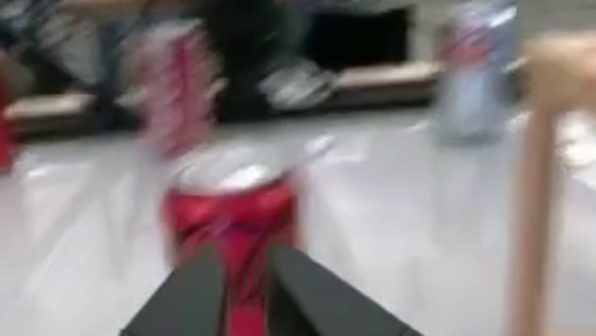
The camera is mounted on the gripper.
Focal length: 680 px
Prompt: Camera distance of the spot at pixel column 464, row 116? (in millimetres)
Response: around 667 millimetres

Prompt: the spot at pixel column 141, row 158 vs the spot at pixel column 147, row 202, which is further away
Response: the spot at pixel column 141, row 158

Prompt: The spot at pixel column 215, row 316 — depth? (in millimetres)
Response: around 80 millimetres

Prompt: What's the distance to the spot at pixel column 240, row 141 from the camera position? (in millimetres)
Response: around 713 millimetres

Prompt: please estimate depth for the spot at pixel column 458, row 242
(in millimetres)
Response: around 500 millimetres

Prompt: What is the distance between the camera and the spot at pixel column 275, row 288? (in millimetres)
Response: around 96 millimetres

